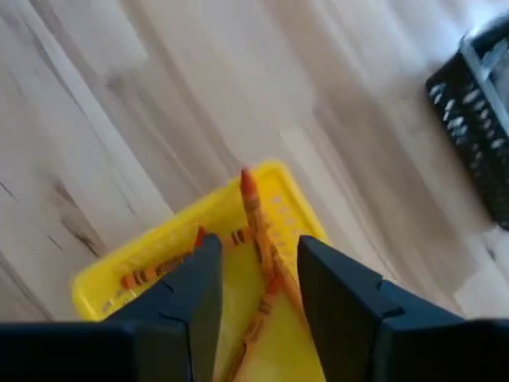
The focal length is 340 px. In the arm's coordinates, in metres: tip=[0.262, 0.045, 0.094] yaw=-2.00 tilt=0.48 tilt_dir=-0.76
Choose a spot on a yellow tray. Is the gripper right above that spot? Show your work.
Yellow tray: pixel (130, 278)
Where the gripper would land: (220, 237)
Offset right in the picture ≈ -0.052 m
Offset up in the picture ≈ -0.023 m
Picture right, in the arm's axes = (cos(yaw), sin(yaw)) = (cos(-2.00), sin(-2.00)) = (-0.416, -0.909)
Picture up, in the arm's axes = (-sin(yaw), cos(yaw)) = (0.909, -0.416)
Move = offset right * picture right + offset up * picture up = -0.052 * (-0.416, -0.909) + (-0.023) * (0.909, -0.416) = (0.001, 0.057) m
Goal = tip + move = (0.262, 0.045) + (0.001, 0.057) = (0.263, 0.102) m
Length of the move = sqrt(0.001^2 + 0.057^2) = 0.057 m
Lined up (within 0.02 m)? 0.057 >= 0.02, so no
